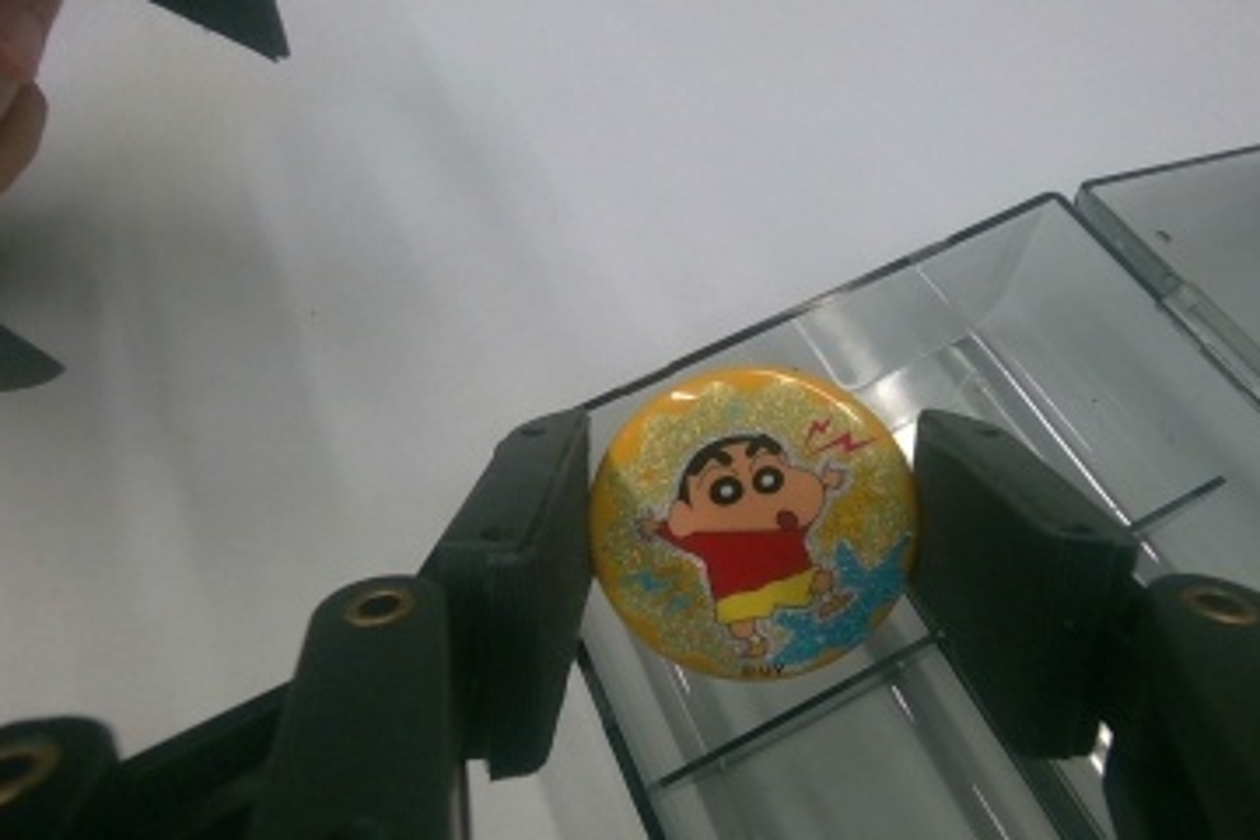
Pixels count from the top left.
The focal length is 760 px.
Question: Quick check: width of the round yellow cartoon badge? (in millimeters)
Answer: 36 mm

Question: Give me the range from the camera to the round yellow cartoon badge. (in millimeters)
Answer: 83 mm

